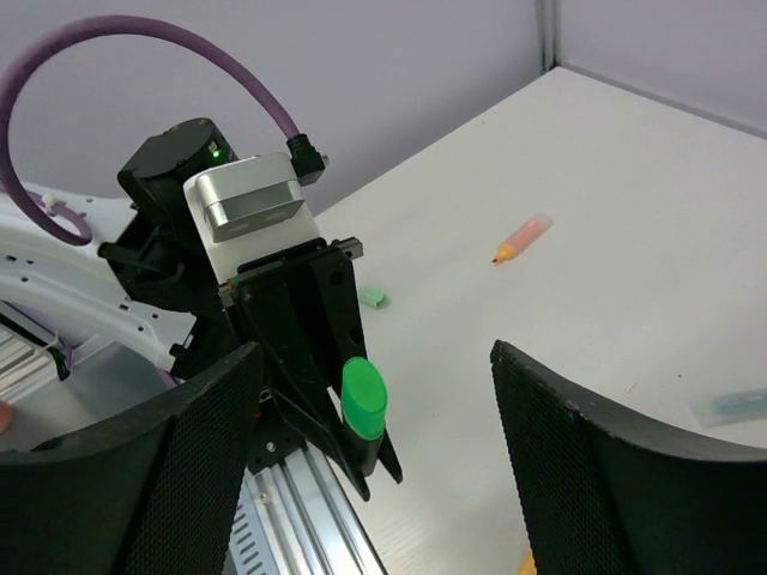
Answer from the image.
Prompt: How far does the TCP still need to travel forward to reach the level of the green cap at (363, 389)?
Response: It's 1.1 cm.

